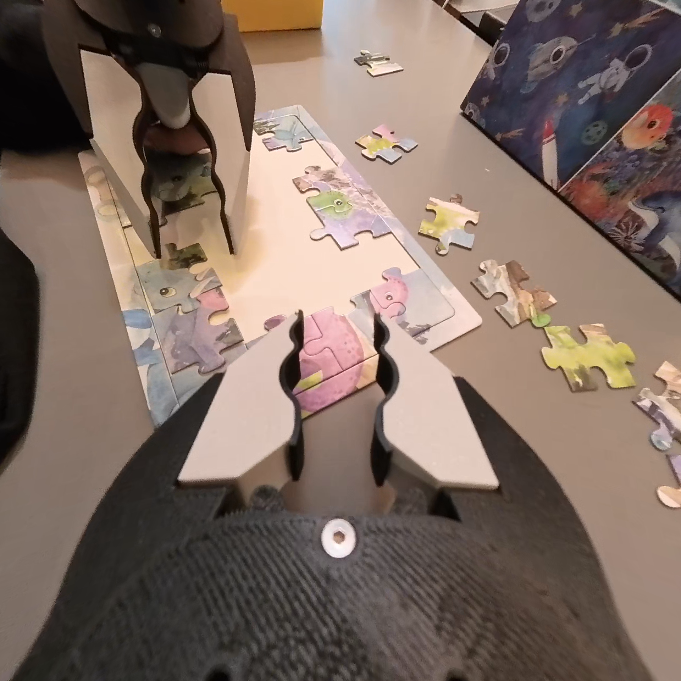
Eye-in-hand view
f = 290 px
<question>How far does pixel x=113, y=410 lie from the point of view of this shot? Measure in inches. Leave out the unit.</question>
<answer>6.4</answer>
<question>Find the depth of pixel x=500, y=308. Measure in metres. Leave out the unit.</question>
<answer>0.208</answer>
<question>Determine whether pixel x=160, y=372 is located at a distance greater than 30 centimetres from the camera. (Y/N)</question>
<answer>N</answer>
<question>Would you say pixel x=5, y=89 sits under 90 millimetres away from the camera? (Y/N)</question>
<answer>N</answer>
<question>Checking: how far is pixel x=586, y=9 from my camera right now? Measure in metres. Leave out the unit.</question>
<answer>0.225</answer>
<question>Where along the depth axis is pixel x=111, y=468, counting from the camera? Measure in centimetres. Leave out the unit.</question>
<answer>15.0</answer>
